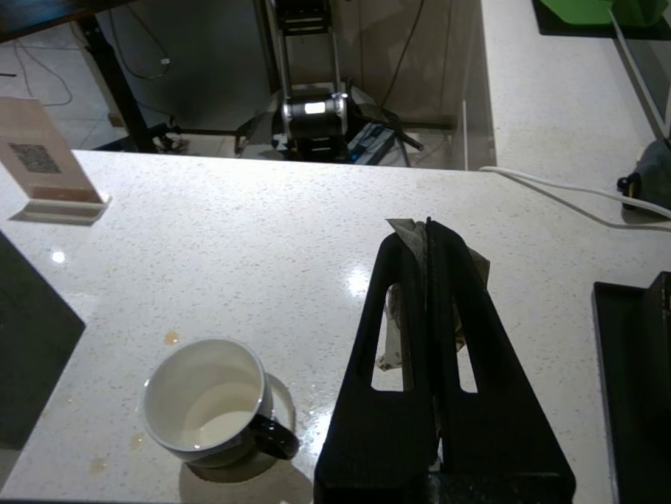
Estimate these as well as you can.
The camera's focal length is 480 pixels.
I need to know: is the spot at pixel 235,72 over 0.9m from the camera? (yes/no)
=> Yes
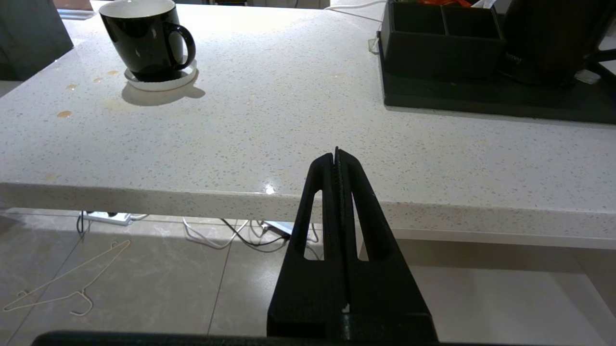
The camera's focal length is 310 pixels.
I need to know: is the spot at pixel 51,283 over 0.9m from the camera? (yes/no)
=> Yes
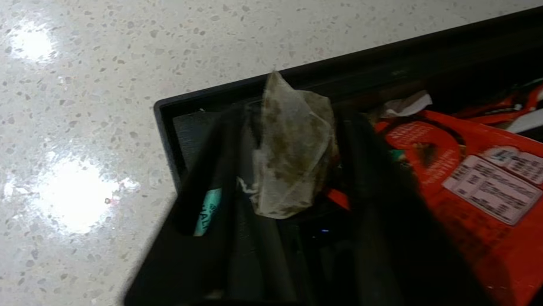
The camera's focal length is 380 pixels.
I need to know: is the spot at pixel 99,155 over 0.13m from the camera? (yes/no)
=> Yes
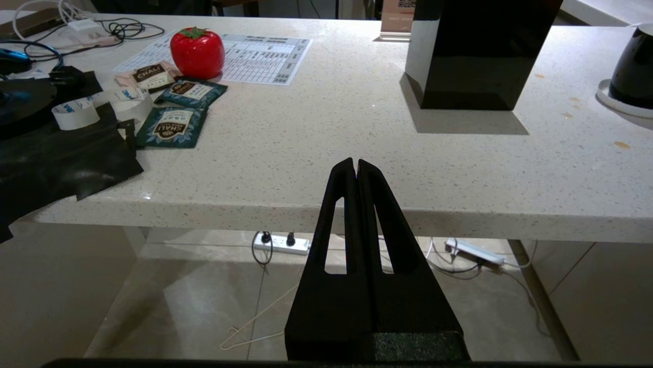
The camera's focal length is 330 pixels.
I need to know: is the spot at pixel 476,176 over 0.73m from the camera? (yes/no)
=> No
